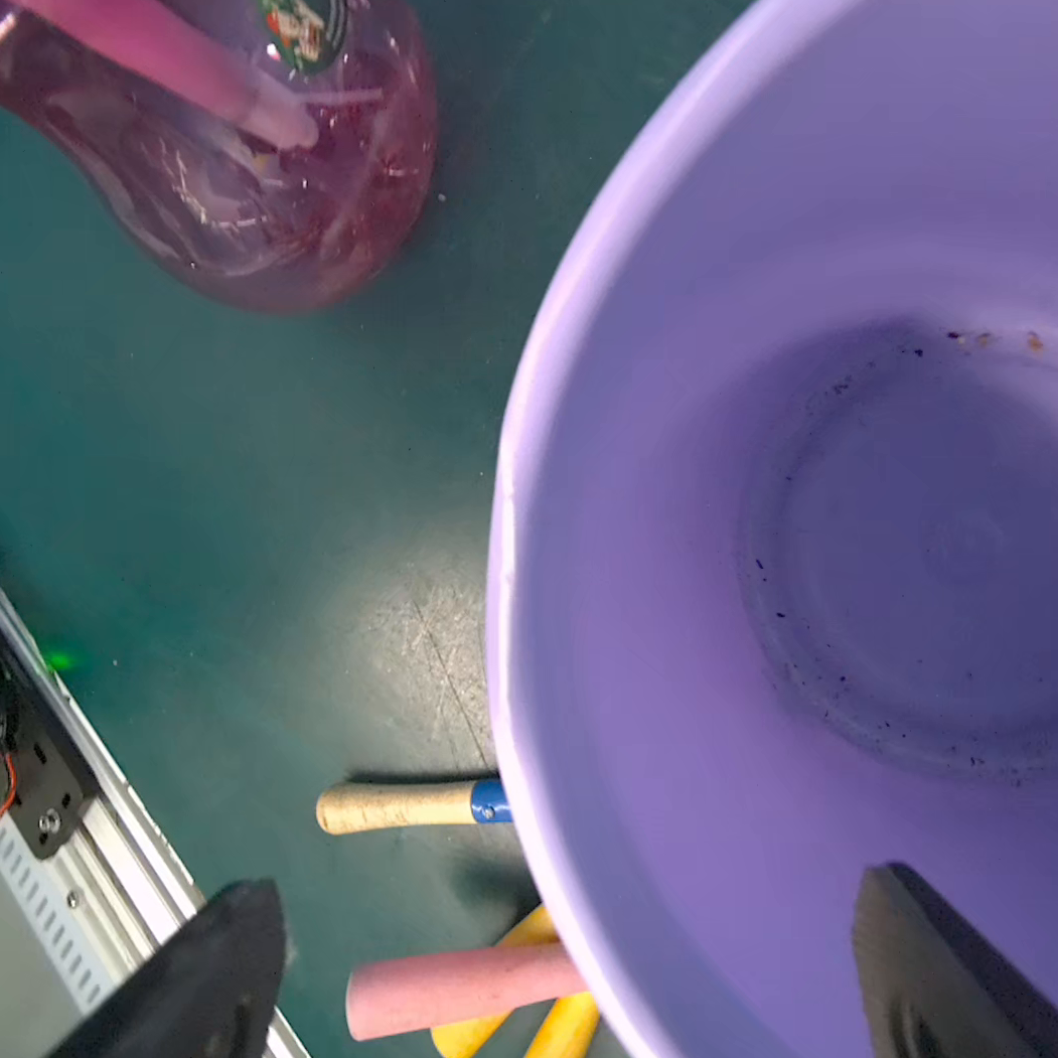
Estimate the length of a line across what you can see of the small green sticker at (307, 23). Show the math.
Actual size: about 2.6 cm
Endpoints: (265, 23), (346, 23)
Size in the image = 346 - 265 = 81 px
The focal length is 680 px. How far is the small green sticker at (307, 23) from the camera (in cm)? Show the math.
Depth = focal length * actual size / size in the image = 680 * 2.6 / 81 = 21.8 cm
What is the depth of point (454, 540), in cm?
32.6
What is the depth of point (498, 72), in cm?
30.9
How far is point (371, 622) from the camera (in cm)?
34.5
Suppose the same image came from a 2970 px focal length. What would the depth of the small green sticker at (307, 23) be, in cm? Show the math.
Depth = focal length * actual size / size in the image = 2970 * 2.6 / 81 = 95.3 cm
